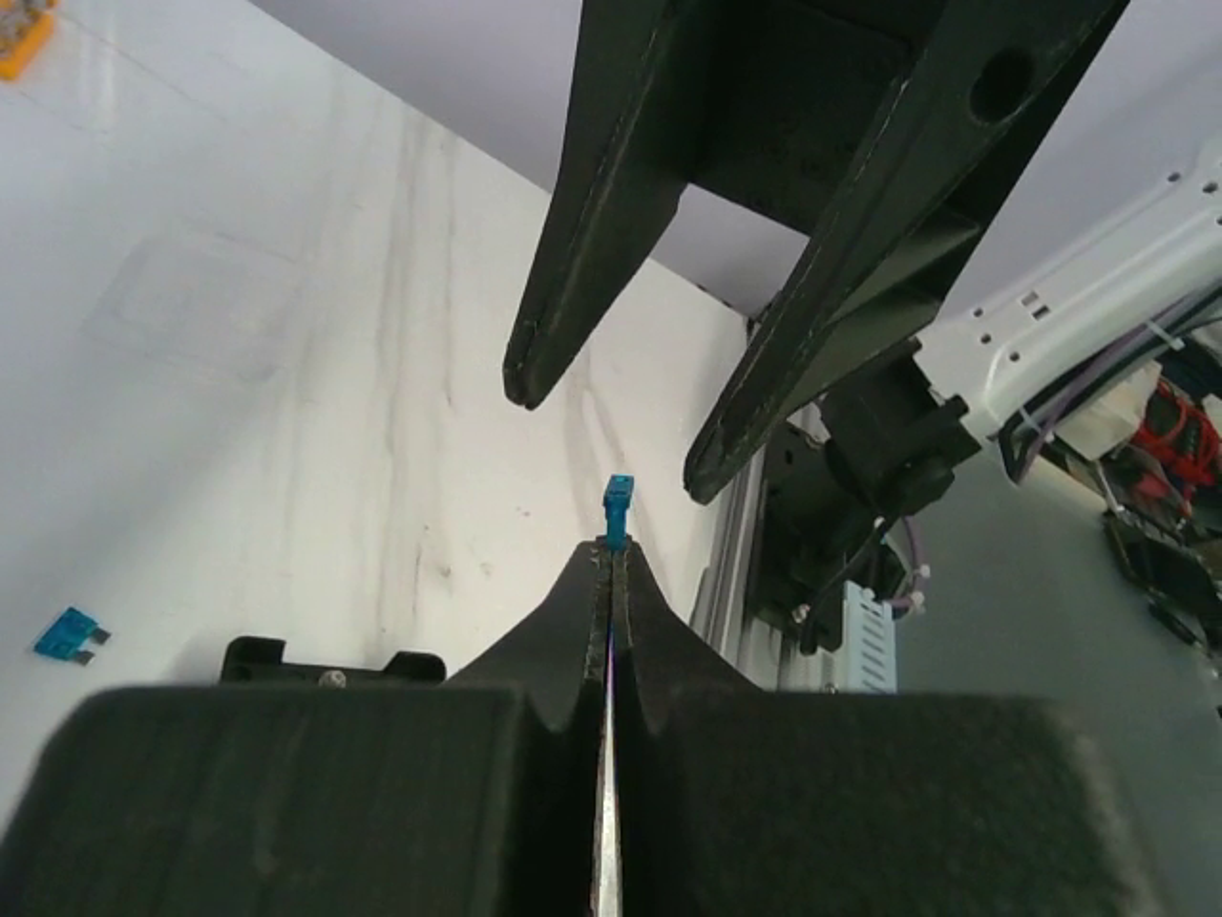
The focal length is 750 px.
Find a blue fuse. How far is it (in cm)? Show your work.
Position in the image: (62, 644)
Edge pixels: (52, 625), (92, 658)
Span in the image = sqrt((92 - 52)**2 + (658 - 625)**2) = 52 px
Physical span ~ 2.0 cm
Distance = focal length * physical span / span in the image = 750 * 2.0 / 52 = 28.8 cm
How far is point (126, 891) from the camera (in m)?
0.029
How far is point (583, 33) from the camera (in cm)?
13.2
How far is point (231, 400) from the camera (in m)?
0.389
